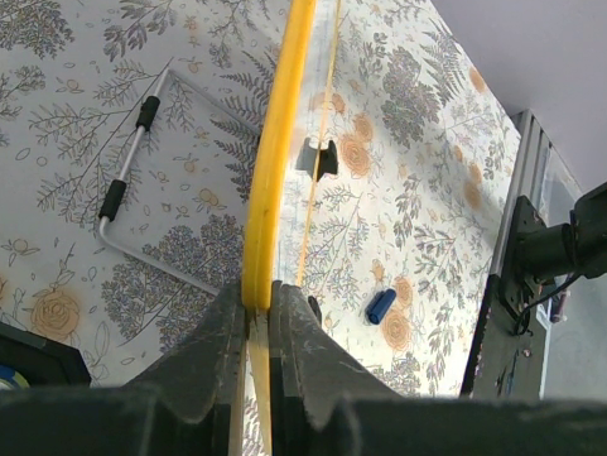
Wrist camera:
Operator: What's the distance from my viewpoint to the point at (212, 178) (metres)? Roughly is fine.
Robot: 0.41m
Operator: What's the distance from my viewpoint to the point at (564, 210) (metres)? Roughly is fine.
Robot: 0.90m
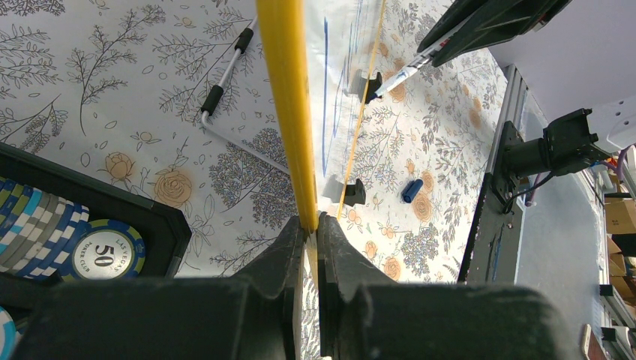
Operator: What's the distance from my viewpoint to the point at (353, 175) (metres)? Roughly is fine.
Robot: 0.37m
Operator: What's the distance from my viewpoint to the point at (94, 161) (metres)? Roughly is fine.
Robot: 0.22m
